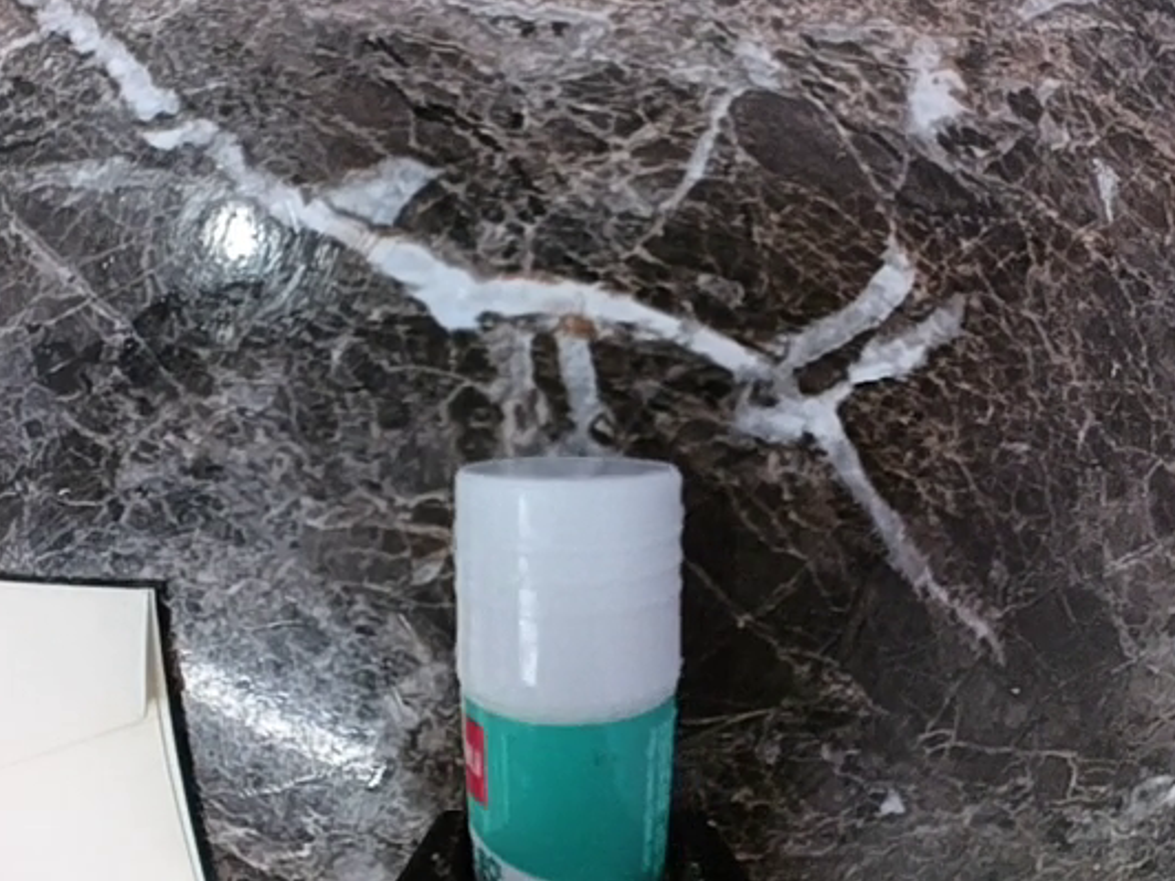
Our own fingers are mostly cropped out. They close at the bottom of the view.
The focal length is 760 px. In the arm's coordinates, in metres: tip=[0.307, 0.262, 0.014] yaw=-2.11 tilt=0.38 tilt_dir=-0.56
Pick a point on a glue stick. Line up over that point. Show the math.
Glue stick: pixel (568, 539)
Where the gripper would land: (572, 842)
Gap right in the image ≈ 0.001 m
Gap up in the image ≈ 0.046 m
Image right, in the arm's axes = (cos(yaw), sin(yaw)) = (cos(-2.11), sin(-2.11)) = (-0.513, -0.858)
Image up, in the arm's axes = (-sin(yaw), cos(yaw)) = (0.858, -0.513)
Move = gap right × image right + gap up × image up = 0.001 × (-0.513, -0.858) + 0.046 × (0.858, -0.513) = (0.039, -0.024) m
Goal = tip + move = (0.307, 0.262) + (0.039, -0.024) = (0.346, 0.238) m
Distance to move = √(0.039² + (-0.024)²) = 0.046 m
Lined up before the move (within 0.02 m)? 0.046 ≥ 0.02, so no
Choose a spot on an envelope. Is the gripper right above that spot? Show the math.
Envelope: pixel (43, 864)
Where the gripper would land: (572, 842)
Gap right in the image ≈ -0.092 m
Gap up in the image ≈ -0.018 m
Image right, in the arm's axes = (cos(yaw), sin(yaw)) = (cos(-2.11), sin(-2.11)) = (-0.513, -0.858)
Image up, in the arm's axes = (-sin(yaw), cos(yaw)) = (0.858, -0.513)
Move = gap right × image right + gap up × image up = -0.092 × (-0.513, -0.858) + (-0.018) × (0.858, -0.513) = (0.032, 0.088) m
Goal = tip + move = (0.307, 0.262) + (0.032, 0.088) = (0.339, 0.350) m
Distance to move = √(0.032² + 0.088²) = 0.094 m
Lined up (within 0.02 m)? 0.094 ≥ 0.02, so no
